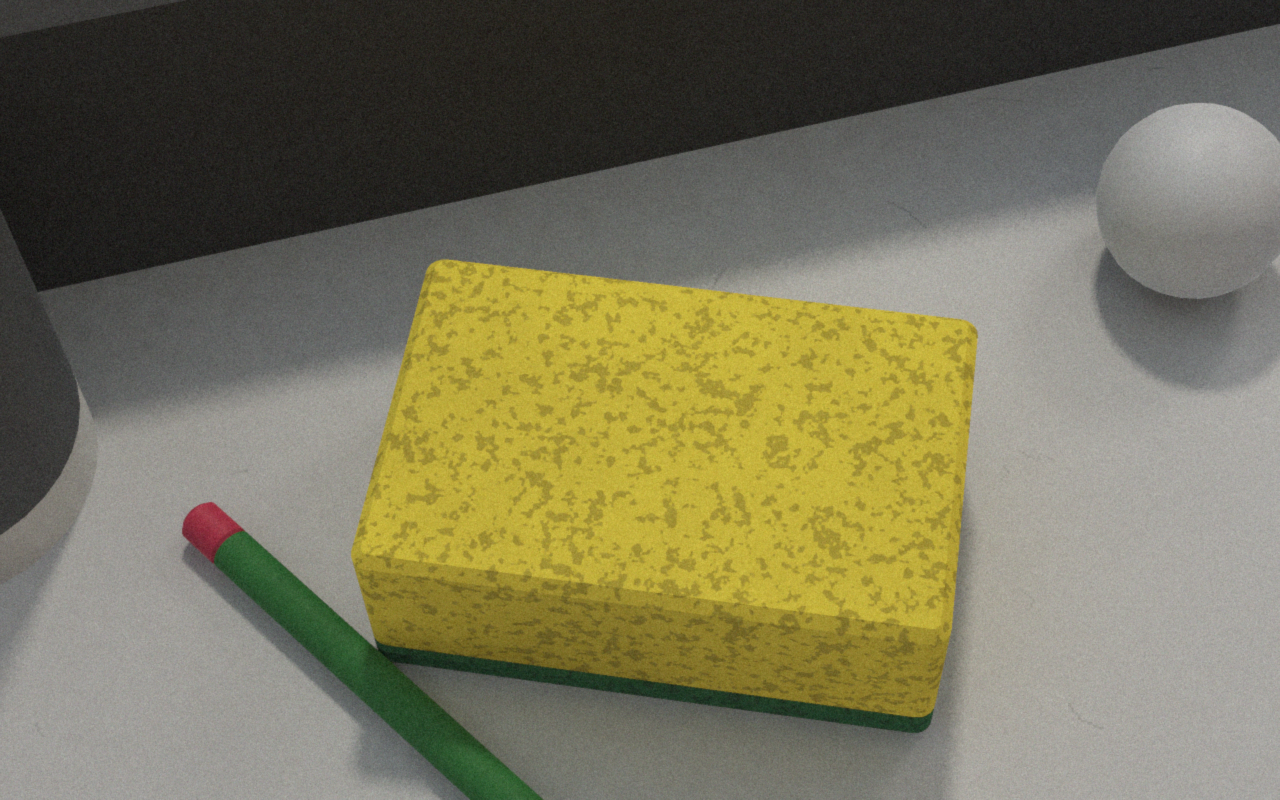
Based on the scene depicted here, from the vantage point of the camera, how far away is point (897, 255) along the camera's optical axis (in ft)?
1.472

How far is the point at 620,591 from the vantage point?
36.2 centimetres

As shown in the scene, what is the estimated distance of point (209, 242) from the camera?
45.0 cm

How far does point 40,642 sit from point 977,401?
191 mm

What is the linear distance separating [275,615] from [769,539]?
9.8 cm

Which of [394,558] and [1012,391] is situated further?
[1012,391]

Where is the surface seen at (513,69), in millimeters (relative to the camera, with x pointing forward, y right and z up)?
(429, -26, 68)

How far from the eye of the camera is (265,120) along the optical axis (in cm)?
42.3

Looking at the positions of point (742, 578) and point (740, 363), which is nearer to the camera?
point (742, 578)

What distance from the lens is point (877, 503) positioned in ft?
1.213

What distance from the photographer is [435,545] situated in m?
0.367

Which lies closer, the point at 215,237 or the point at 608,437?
the point at 608,437

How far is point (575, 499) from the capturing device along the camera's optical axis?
14.64 inches

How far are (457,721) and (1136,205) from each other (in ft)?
0.548

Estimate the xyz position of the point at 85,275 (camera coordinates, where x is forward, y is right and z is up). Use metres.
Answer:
(0.448, -0.118, 0.027)

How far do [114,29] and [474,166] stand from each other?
8.8cm

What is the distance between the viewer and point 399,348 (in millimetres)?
438
